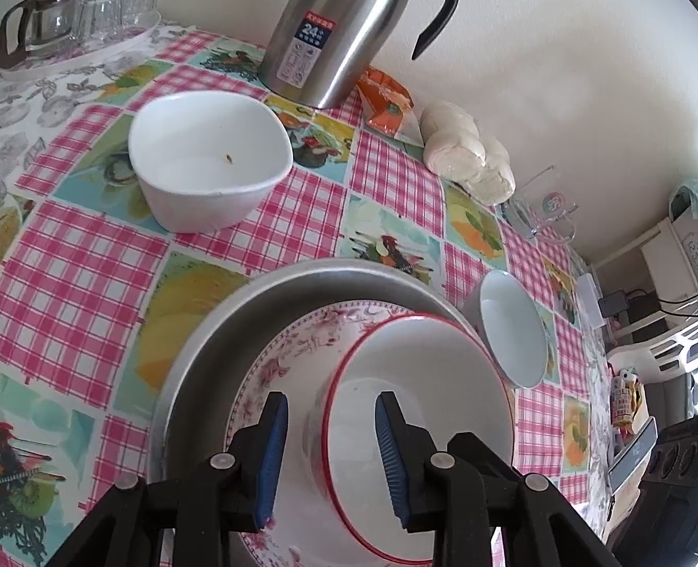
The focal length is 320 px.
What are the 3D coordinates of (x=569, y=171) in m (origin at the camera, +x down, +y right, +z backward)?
(-0.246, 0.459, -0.524)

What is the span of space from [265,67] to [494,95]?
37.5 cm

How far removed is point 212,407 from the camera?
0.123m

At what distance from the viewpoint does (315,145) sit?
319mm

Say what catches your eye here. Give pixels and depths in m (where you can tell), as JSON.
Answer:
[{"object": "grey metal pan", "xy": [205, 347], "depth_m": 0.129}, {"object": "pale blue bowl", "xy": [514, 341], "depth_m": 0.288}, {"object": "red-rimmed white bowl", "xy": [425, 394], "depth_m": 0.157}, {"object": "steel thermos", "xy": [346, 27]}, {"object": "glass pot", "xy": [51, 22]}, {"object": "white squarish bowl", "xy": [210, 158], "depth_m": 0.247}]

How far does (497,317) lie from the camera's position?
29.3 cm

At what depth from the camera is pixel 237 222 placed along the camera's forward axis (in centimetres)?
22.7

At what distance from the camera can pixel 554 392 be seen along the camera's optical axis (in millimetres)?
354

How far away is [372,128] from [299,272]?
0.998 ft

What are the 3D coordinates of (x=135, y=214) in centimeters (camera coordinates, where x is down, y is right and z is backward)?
(-5.6, -15.5, -19.6)

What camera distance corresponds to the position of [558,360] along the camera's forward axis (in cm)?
39.0

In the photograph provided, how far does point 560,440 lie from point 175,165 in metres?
0.538

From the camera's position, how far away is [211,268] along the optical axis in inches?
8.24

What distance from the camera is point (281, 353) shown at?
0.505 ft

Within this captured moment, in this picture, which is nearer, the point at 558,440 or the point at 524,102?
the point at 558,440

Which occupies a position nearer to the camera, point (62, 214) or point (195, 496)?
point (195, 496)

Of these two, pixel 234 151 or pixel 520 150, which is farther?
pixel 520 150

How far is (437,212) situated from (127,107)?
0.363m
